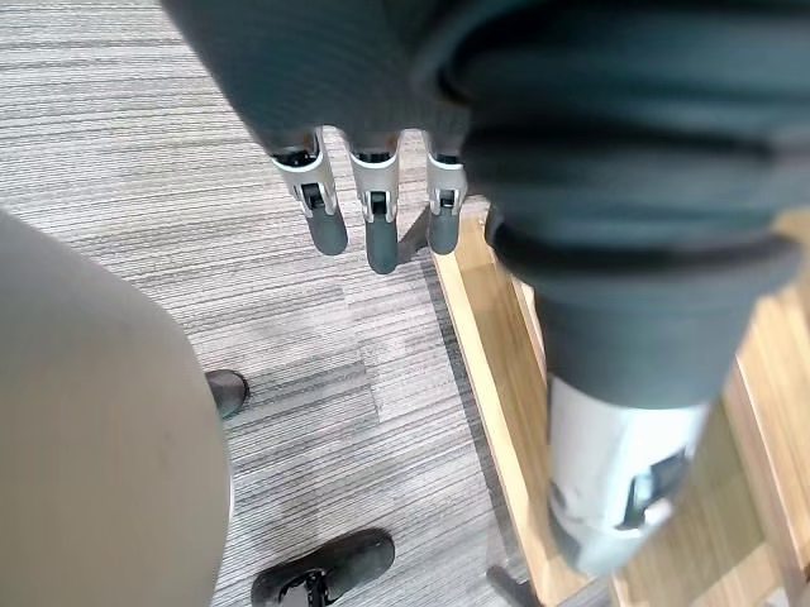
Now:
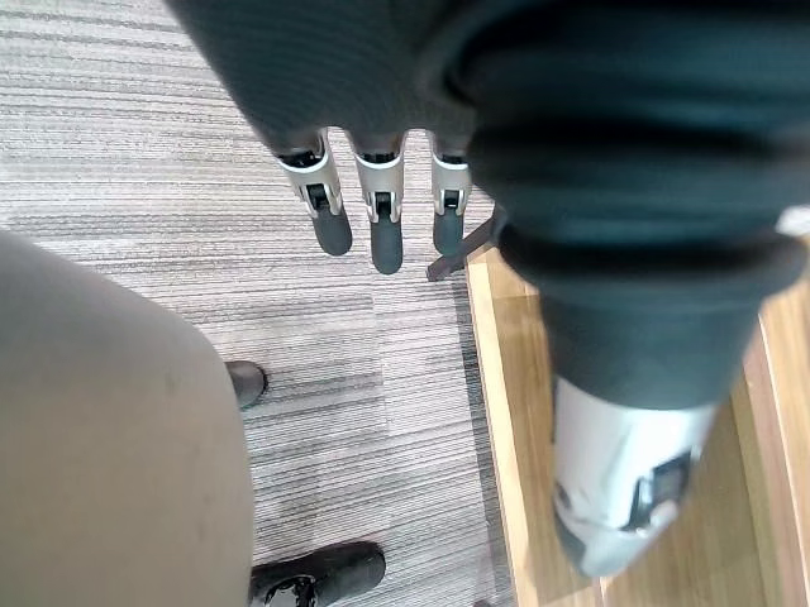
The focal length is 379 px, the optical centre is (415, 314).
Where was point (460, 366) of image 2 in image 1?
[440, 343]
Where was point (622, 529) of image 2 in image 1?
on the gripper
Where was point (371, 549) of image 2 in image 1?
[378, 534]
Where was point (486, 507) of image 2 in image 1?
[486, 476]
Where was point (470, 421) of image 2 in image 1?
[457, 395]
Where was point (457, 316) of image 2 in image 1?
[430, 295]
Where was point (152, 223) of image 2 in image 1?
[102, 244]
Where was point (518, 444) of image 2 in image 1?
[505, 409]
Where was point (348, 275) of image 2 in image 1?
[314, 268]
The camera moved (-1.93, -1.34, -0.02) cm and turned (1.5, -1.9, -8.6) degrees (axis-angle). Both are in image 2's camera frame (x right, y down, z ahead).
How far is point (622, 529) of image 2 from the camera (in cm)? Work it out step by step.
Match in image 1: it moves with the camera, so can't triangulate
Estimated depth ≈ 7.8 cm
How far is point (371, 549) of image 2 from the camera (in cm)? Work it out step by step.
Match in image 1: (378, 534)
Lens distortion: small
Corrected for the turn = (378, 534) rotated by (-1.5, 1.9, 8.6) degrees = (357, 539)
Disparity in x = 357 - 371 = -14 px
Pixels from centre = 357 - 415 = -58 px
Depth = (focal length × move right - pixels from centre × move ahead) / disparity = (379 × (-1.93) - (-58) × (-0.02)) / (-14) = (-731.47 - 1.16) / (-14) = -732.63 / (-14) = 52.3 cm
